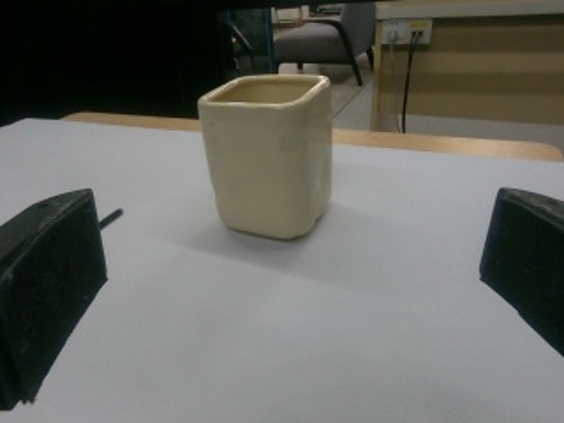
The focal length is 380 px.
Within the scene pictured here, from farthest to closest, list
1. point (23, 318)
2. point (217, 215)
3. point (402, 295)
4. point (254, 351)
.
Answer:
1. point (217, 215)
2. point (402, 295)
3. point (254, 351)
4. point (23, 318)

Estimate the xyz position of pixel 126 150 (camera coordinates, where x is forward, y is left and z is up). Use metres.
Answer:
(0.495, 0.206, 0.080)

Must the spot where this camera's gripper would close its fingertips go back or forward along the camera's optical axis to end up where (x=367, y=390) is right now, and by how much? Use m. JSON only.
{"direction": "forward", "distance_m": 0.074}

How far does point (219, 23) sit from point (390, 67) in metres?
0.677

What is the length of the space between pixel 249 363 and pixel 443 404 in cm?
9.6

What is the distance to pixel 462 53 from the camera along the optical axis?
135.9 centimetres

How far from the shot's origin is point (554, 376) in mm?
185

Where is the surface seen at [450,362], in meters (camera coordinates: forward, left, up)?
(0.196, -0.085, -0.076)

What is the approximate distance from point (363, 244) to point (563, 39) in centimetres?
134.7

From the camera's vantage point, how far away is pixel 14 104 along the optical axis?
1250 mm

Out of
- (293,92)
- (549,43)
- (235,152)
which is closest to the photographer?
(235,152)

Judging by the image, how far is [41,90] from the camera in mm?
1330

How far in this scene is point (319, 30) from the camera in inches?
125.55

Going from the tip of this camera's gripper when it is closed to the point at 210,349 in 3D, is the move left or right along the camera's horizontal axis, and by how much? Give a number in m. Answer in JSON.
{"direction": "left", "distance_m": 0.044}

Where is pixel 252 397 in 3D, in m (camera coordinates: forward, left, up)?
(0.188, 0.015, -0.092)

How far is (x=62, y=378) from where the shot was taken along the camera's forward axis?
0.672 ft

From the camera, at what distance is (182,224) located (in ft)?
1.078

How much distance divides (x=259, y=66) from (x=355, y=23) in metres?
1.694

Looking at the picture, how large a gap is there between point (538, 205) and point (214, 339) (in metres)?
0.186

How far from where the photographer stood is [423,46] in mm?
1407

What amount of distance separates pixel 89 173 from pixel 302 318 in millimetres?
339

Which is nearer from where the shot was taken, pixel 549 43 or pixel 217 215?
pixel 217 215

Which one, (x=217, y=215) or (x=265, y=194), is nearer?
(x=265, y=194)

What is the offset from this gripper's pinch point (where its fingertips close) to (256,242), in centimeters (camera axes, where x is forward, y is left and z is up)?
(18.6, 2.4, -1.8)

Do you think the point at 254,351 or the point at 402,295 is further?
the point at 402,295

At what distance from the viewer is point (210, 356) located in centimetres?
21.1

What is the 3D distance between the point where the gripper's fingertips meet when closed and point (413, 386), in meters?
0.123
